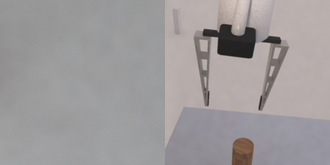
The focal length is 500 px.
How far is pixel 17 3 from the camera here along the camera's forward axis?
297 millimetres

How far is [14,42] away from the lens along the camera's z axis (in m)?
0.301

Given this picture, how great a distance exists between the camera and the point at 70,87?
314 millimetres

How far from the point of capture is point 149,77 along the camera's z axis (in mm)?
323

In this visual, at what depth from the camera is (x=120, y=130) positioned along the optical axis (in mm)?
326
